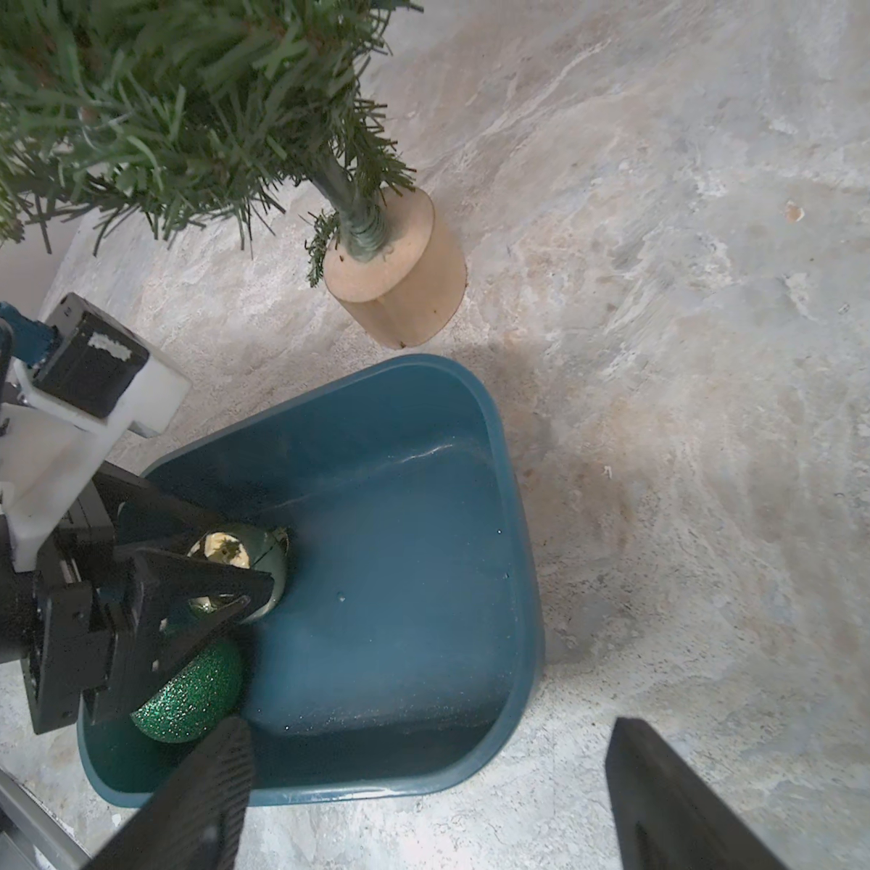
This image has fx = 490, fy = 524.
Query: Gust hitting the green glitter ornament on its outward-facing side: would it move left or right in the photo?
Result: right
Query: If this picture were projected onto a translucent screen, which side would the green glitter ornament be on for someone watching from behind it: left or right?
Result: right
